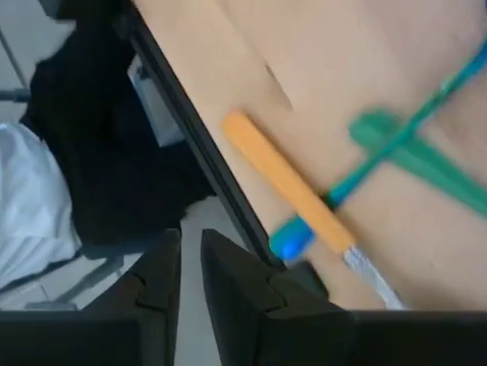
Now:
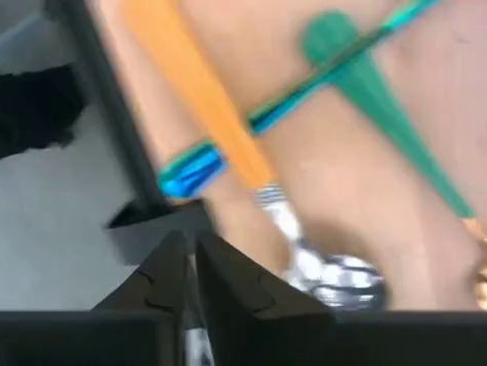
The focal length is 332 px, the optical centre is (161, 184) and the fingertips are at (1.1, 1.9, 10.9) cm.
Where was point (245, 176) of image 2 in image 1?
[329, 242]
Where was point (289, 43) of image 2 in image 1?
[348, 136]
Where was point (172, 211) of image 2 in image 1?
[283, 270]
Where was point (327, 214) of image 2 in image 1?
[422, 276]
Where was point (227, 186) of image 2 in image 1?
[323, 250]
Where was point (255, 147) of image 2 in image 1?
[333, 218]
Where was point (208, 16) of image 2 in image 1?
[280, 125]
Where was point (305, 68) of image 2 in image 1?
[364, 154]
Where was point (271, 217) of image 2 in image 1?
[365, 278]
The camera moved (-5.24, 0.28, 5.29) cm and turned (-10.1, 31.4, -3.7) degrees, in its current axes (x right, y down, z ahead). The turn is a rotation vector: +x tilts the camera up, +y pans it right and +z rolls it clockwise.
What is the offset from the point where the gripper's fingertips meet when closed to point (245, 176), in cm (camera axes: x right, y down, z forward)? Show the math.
In image 1: (329, 242)
Lens distortion: small
Corrected for the turn = (329, 242) rotated by (10.1, -31.4, 3.7) degrees = (132, 183)
Parallax in x = 132 - 245 = -113 px
Pixels from centre = 132 - 161 = -29 px
Depth = (focal length * move right - pixels from centre * move ahead) / parallax = (332 * (-5.24) - (-29) * 5.29) / (-113) = (-1739.68 - (-153.41)) / (-113) = -1586.27 / (-113) = 14.0 cm
Right of the camera = (x - centre x) * depth / focal length = (245 - 161) * 14.0 / 332 = 3.5 cm
Down from the camera = (y - centre y) * depth / focal length = (176 - 184) * 14.0 / 332 = -0.3 cm
Offset = (right, down, depth) - fingertips = (3.5, -0.3, 14.0) - (1.1, 1.9, 10.9) = (2.4, -2.2, 3.1) cm
Between the fingers? no
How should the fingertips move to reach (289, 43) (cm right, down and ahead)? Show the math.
In image 1: (348, 136)
Lens distortion: small
Corrected for the turn = (348, 136) rotated by (10.1, -31.4, 3.7) degrees = (156, 89)
Parallax in x = 156 - 289 = -133 px
Pixels from centre = 156 - 161 = -5 px
Depth = (focal length * move right - pixels from centre * move ahead) / parallax = (332 * (-5.24) - (-5) * 5.29) / (-133) = (-1739.68 - (-26.45)) / (-133) = -1713.23 / (-133) = 12.9 cm
Right of the camera = (x - centre x) * depth / focal length = (289 - 161) * 12.9 / 332 = 5.0 cm
Down from the camera = (y - centre y) * depth / focal length = (43 - 184) * 12.9 / 332 = -5.5 cm
Offset = (right, down, depth) - fingertips = (5.0, -5.5, 12.9) - (1.1, 1.9, 10.9) = (3.9, -7.4, 2.0) cm
Between the fingers? no
